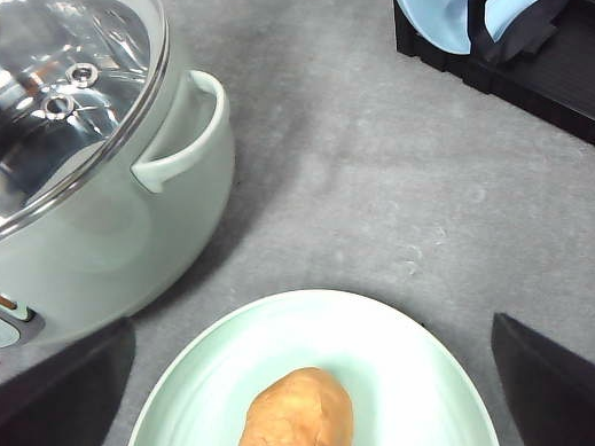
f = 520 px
Depth difference? the spot at pixel (x=380, y=111) vs. the spot at pixel (x=587, y=196). No need to be exact.
Answer:
8 cm.
Depth difference? the spot at pixel (x=469, y=127) vs. the spot at pixel (x=78, y=409). No need to be exact.
Answer:
29 cm.
Depth difference? the spot at pixel (x=75, y=56) vs. the spot at pixel (x=151, y=298). No need to be exact.
Answer:
6 cm.
Camera-to-spot at pixel (x=196, y=189) range? No need to be exact.
Answer:
32 cm.
In the actual world, the spot at pixel (x=380, y=111) is how far from the spot at pixel (x=75, y=56)? No need to be exact.
Answer:
24 cm.
Estimate the distance that separates the spot at pixel (x=469, y=127) and the spot at pixel (x=151, y=298). No need to be exact.
Answer:
26 cm.
What distance separates the spot at pixel (x=78, y=409) from the spot at pixel (x=587, y=196)? No need to be exact.
Answer:
34 cm.
